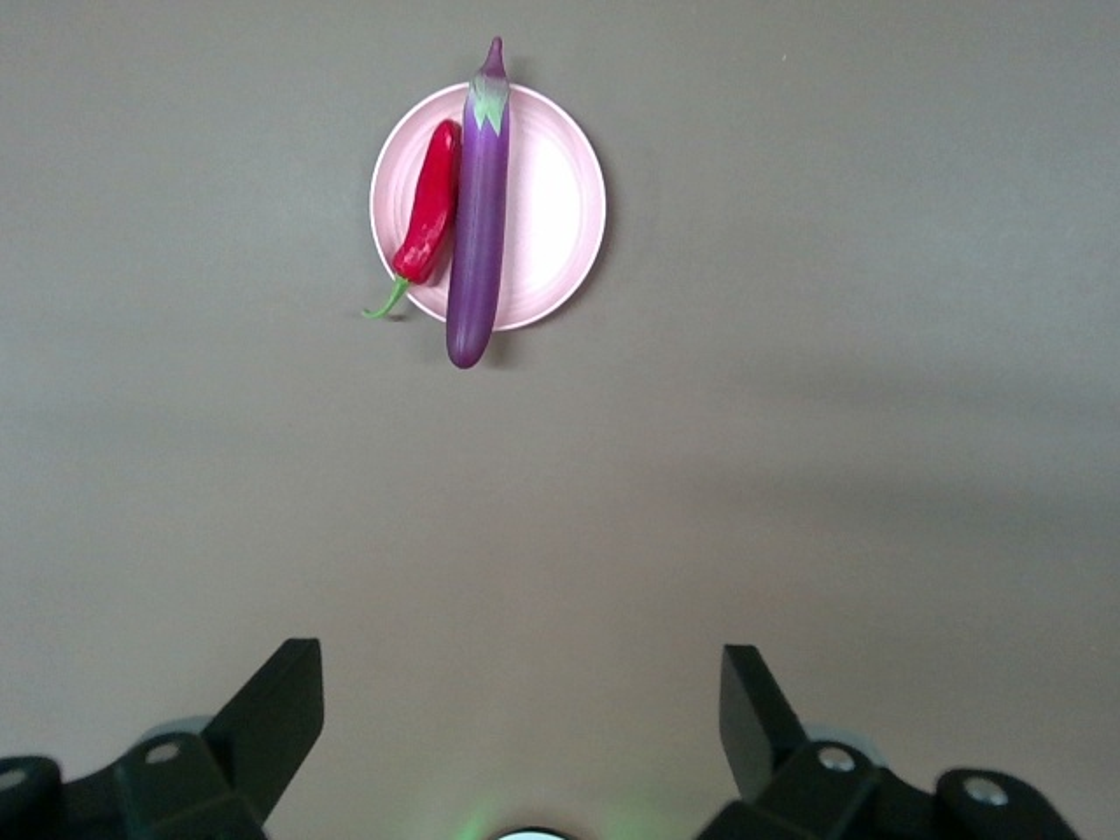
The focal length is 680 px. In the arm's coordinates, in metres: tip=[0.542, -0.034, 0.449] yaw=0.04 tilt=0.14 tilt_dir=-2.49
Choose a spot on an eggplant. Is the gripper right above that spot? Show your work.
Eggplant: pixel (476, 210)
Spot straight below the gripper: (609, 413)
Gap right in the picture ≈ -0.098 m
Gap up in the picture ≈ 0.169 m
Picture right, in the arm's axes = (cos(yaw), sin(yaw)) = (cos(0.04), sin(0.04)) = (0.999, 0.040)
Picture up, in the arm's axes = (-sin(yaw), cos(yaw)) = (-0.040, 0.999)
Move = gap right × picture right + gap up × picture up = -0.098 × (0.999, 0.040) + 0.169 × (-0.040, 0.999) = (-0.105, 0.165) m
Target = tip + move = (0.542, -0.034) + (-0.105, 0.165) = (0.437, 0.131) m
Distance to move = √((-0.105)² + 0.165²) = 0.196 m
Lined up (within 0.02 m)? 0.196 ≥ 0.02, so no
